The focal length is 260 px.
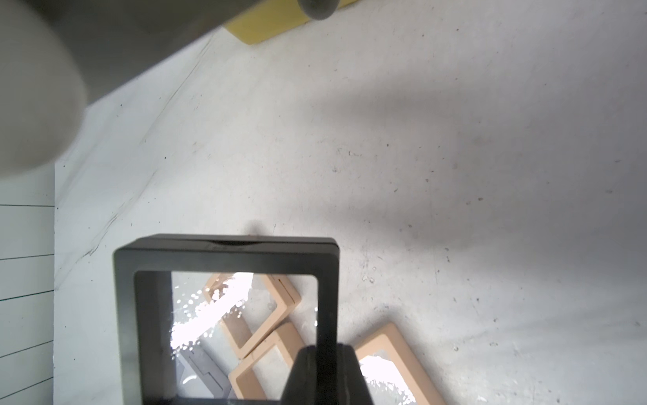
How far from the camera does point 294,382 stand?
0.074m

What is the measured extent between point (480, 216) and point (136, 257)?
164mm

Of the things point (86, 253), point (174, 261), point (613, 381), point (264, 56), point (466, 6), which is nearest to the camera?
point (174, 261)

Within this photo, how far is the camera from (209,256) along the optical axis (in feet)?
0.261

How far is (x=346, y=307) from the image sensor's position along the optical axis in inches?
7.34

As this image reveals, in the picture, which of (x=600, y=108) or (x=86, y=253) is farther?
(x=86, y=253)

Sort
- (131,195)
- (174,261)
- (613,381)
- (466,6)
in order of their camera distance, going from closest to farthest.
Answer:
(174,261)
(613,381)
(466,6)
(131,195)

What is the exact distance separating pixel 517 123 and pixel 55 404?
2.330 feet

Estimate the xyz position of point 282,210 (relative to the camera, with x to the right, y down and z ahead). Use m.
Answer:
(-0.034, 0.006, 0.218)

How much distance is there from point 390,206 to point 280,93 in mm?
130

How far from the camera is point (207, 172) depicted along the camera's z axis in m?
0.265

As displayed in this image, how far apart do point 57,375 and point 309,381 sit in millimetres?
594

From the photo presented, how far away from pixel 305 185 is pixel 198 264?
134mm

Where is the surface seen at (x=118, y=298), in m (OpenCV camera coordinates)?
(-0.064, 0.028, 0.082)

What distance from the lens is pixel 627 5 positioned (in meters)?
0.128

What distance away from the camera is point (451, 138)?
0.161 metres

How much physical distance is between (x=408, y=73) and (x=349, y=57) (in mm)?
47

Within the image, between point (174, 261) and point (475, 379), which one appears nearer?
point (174, 261)

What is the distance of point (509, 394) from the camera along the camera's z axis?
0.456 ft

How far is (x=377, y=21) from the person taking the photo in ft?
0.617

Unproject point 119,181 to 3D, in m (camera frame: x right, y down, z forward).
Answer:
(-0.265, -0.024, 0.346)

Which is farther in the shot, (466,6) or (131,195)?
(131,195)

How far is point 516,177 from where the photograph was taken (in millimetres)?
144
